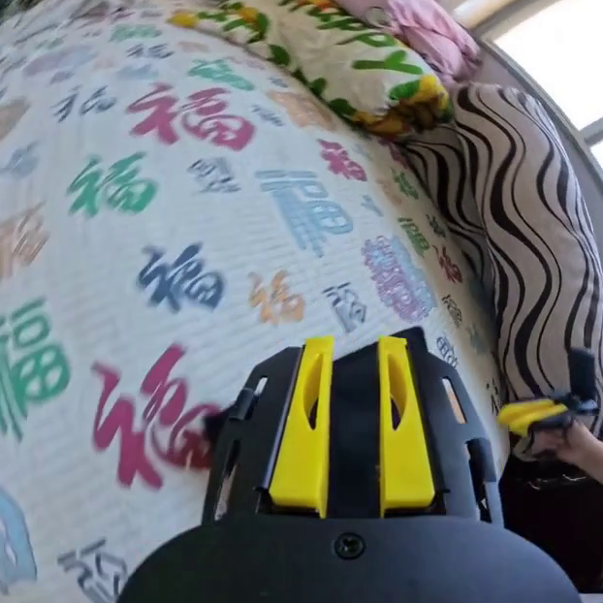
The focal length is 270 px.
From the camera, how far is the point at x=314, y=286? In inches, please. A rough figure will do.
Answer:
Roughly 15 inches.
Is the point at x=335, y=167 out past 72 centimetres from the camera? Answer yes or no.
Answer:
no
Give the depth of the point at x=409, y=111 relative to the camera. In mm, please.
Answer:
It's roughly 818 millimetres from the lens.
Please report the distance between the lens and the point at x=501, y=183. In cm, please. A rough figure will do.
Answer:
Maybe 52 centimetres.
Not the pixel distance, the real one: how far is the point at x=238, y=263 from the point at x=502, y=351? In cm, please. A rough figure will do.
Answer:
65 centimetres
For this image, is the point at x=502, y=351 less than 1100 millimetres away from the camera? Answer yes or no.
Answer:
yes
